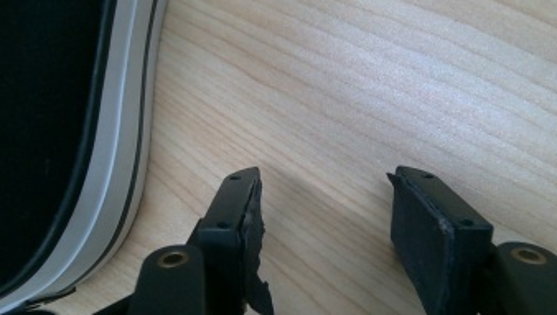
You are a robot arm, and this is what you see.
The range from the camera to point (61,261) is 9.0 cm.
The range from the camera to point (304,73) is 12.0 cm.
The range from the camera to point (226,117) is 12.1 cm.
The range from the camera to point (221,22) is 12.6 cm.
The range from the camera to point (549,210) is 10.4 cm.
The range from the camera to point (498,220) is 10.5 cm.
